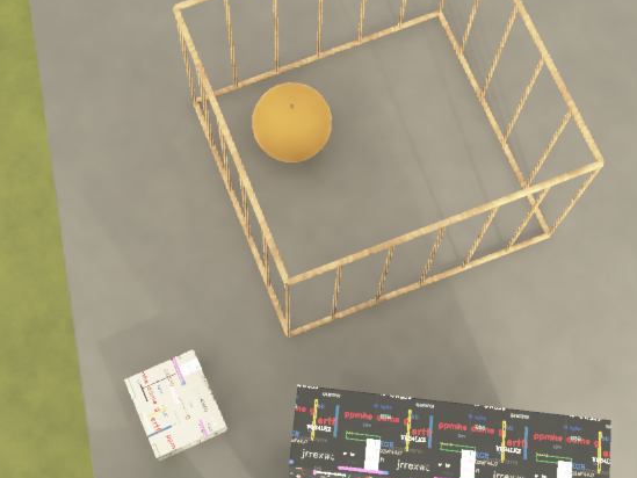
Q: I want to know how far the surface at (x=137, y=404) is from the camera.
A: It's roughly 99.2 cm from the lens.
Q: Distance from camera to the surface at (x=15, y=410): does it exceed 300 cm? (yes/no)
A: no
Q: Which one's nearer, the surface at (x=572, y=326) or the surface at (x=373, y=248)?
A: That's the surface at (x=373, y=248).
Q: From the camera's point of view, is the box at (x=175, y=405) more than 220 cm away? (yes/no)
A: no
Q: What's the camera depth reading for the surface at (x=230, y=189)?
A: I'd say 107.6 cm.
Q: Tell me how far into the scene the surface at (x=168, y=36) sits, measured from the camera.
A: 113.9 cm or so.
